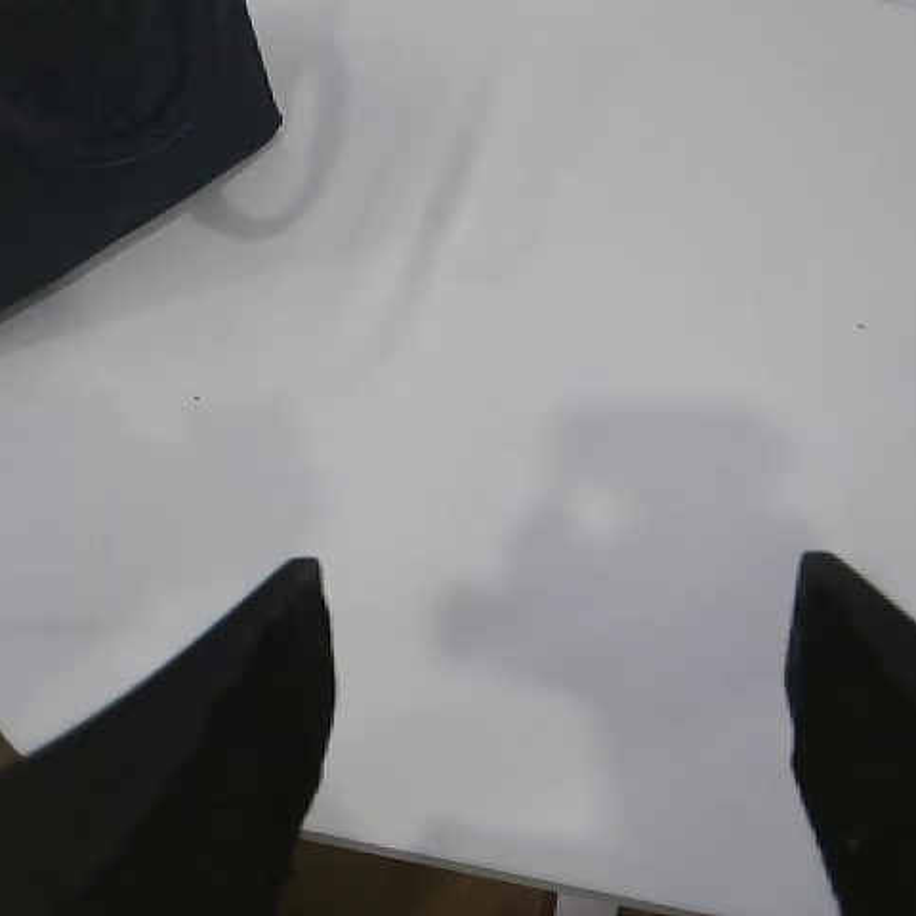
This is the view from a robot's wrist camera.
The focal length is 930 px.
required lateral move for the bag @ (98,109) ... left
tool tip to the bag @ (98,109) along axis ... 27 cm
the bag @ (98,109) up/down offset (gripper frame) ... 3 cm up
